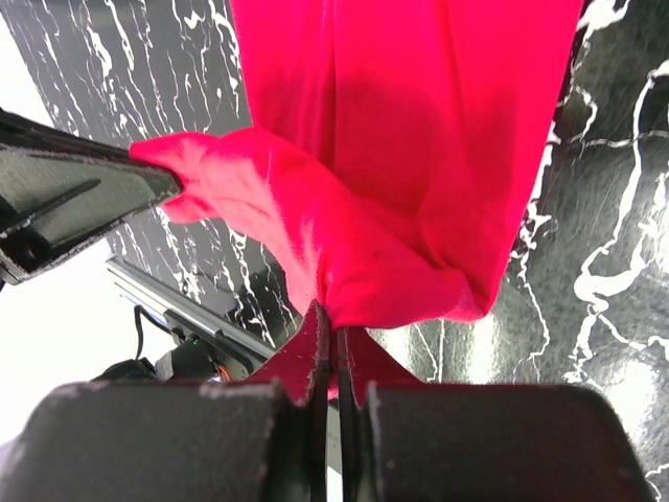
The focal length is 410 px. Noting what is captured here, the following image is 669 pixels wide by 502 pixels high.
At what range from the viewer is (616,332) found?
0.621 ft

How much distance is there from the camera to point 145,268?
59.4 cm

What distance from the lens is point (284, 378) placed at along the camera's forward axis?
8.0 centimetres

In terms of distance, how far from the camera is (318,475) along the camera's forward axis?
65 mm

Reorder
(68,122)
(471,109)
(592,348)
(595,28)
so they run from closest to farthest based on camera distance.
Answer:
(595,28)
(471,109)
(592,348)
(68,122)

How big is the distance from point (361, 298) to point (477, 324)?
0.141 meters

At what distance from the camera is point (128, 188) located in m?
0.198

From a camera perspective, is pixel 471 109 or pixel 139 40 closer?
pixel 471 109

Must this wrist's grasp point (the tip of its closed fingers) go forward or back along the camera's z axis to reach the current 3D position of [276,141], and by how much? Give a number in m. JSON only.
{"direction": "forward", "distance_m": 0.029}

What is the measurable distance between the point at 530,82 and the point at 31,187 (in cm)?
21.6

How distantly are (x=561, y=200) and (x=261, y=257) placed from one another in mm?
252

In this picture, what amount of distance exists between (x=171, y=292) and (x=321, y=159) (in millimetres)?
418

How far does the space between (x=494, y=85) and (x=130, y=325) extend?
0.832 metres

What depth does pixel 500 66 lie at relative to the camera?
16.1 cm

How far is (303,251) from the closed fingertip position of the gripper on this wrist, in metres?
0.024

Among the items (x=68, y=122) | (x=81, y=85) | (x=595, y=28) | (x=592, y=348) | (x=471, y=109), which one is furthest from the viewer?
(x=68, y=122)

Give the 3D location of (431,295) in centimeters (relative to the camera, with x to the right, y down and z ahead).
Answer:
(3.4, 1.5, 15.0)

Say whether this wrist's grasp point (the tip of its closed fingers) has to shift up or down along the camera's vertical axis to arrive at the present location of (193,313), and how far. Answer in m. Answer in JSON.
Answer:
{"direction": "down", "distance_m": 0.058}

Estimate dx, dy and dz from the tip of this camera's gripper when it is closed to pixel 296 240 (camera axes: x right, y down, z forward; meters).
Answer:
(-0.014, -0.025, 0.007)

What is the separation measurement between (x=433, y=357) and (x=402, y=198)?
0.407 ft

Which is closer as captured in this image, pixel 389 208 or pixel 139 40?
pixel 389 208

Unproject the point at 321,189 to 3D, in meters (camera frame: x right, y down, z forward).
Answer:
(-0.007, -0.025, 0.159)

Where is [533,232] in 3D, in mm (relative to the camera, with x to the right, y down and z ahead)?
(92, -11, 193)

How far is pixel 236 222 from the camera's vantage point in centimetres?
20.6

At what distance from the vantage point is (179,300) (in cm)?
56.1

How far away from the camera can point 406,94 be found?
0.191 metres

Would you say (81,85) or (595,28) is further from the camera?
(81,85)
